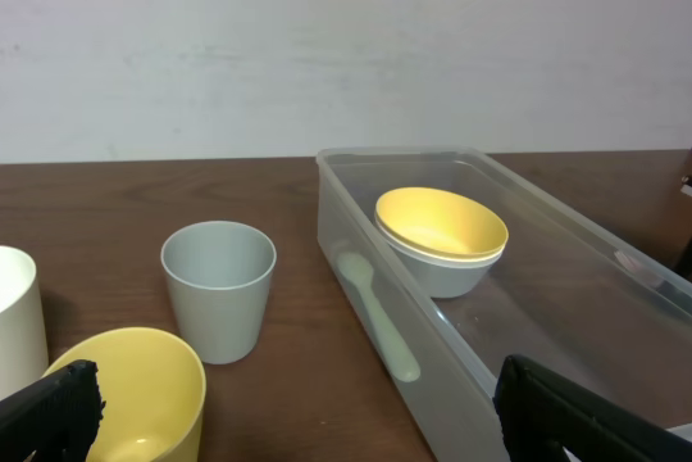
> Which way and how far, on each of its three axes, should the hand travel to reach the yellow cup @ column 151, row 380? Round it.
The move is 8 centimetres left, 10 centimetres down and 10 centimetres forward.
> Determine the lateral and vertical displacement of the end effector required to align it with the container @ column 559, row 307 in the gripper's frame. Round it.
In the end effector's frame, pointing the fingers straight at the container @ column 559, row 307 calls for a shift of 23 centimetres right and 14 centimetres down.
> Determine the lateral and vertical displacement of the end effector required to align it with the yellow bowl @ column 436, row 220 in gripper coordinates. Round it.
The alignment correction needed for the yellow bowl @ column 436, row 220 in the gripper frame is 15 centimetres right and 10 centimetres down.
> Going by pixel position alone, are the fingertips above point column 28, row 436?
Yes.
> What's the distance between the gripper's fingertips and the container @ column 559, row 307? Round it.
It's 34 centimetres.
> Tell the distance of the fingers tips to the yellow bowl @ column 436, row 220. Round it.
Distance is 36 centimetres.
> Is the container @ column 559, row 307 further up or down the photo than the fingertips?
The container @ column 559, row 307 is further up in the photo.
